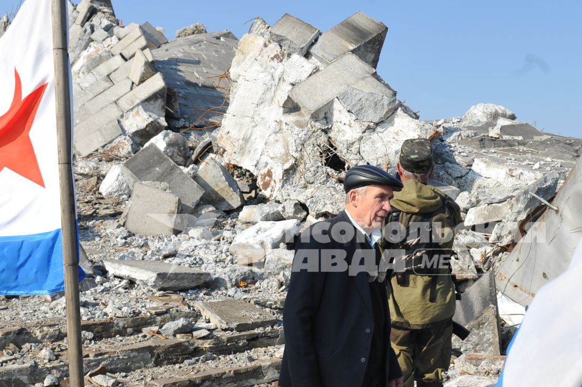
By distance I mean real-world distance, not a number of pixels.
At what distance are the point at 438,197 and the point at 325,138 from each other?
196 inches

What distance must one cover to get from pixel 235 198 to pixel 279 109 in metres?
1.49

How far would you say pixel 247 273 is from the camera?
7469mm

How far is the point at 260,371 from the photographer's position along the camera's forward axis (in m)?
5.51

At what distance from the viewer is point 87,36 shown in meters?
19.8

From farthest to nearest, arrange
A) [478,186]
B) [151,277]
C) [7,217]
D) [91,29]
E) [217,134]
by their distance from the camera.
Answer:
1. [91,29]
2. [217,134]
3. [478,186]
4. [151,277]
5. [7,217]

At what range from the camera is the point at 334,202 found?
348 inches

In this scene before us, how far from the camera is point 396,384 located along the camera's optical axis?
339 centimetres

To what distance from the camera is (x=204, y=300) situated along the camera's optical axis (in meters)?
6.76

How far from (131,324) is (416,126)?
14.8 ft

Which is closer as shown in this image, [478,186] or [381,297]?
[381,297]

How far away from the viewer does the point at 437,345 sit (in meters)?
4.10

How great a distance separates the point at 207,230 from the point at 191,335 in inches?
121

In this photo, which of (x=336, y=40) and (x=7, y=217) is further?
(x=336, y=40)

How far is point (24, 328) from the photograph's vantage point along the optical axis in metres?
5.82

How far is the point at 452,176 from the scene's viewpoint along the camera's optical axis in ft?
29.5

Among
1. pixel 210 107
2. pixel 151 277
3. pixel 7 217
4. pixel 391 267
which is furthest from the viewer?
pixel 210 107

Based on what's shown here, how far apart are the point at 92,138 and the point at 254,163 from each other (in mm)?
3912

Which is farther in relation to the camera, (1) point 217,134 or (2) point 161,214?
(1) point 217,134

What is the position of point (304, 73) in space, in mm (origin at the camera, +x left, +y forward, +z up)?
(-202, 9605, 1708)

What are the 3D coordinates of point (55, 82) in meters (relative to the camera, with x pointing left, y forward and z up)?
(0.96, 2.82, 0.45)

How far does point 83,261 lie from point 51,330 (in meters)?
1.50

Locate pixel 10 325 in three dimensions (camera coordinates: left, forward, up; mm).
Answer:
(2434, 5866, -1164)
